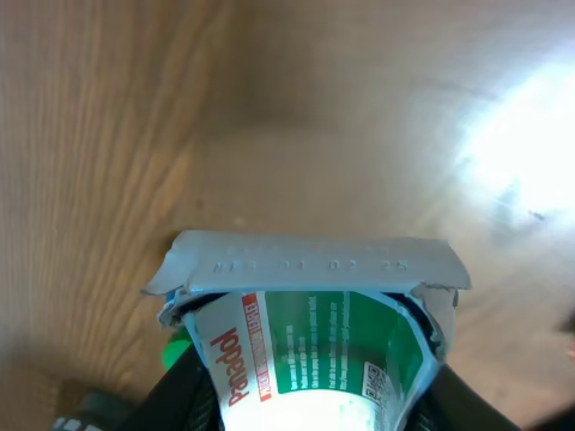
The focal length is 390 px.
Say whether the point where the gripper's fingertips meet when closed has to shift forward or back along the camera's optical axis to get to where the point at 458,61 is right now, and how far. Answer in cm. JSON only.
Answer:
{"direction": "forward", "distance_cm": 11.7}

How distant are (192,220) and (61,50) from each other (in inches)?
6.02

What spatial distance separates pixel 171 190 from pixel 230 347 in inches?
10.24

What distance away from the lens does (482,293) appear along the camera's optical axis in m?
0.29

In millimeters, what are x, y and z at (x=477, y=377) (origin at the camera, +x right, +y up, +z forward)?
(170, -145, 341)

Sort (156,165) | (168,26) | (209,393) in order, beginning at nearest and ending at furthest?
(209,393)
(168,26)
(156,165)

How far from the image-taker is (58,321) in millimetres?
472

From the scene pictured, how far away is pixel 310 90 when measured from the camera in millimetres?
242

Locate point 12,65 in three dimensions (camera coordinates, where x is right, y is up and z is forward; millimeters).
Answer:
(-203, 111, 290)

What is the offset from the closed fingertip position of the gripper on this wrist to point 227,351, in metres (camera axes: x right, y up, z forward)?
(-0.014, 0.009, -0.022)

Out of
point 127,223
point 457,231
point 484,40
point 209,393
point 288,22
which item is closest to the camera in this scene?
point 209,393

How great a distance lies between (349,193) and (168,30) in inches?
6.25

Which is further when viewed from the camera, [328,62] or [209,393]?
[328,62]

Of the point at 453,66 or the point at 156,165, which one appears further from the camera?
the point at 156,165

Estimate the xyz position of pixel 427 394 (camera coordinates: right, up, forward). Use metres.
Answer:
(0.023, -0.030, 0.064)

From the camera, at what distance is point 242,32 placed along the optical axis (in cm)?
23.4

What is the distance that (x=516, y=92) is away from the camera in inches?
8.37

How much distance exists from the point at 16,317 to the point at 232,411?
0.54 metres

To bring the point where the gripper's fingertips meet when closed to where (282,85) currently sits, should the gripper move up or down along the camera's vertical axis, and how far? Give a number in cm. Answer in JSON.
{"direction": "up", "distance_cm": 11.7}

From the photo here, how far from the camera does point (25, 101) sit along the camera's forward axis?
30.5 centimetres

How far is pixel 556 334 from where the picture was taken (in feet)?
0.96

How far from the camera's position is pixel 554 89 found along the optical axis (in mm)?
207

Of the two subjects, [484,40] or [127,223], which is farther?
[127,223]

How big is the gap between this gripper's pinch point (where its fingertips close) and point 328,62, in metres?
0.19

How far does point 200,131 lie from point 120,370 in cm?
36.9

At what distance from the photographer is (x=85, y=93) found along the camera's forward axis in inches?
11.32
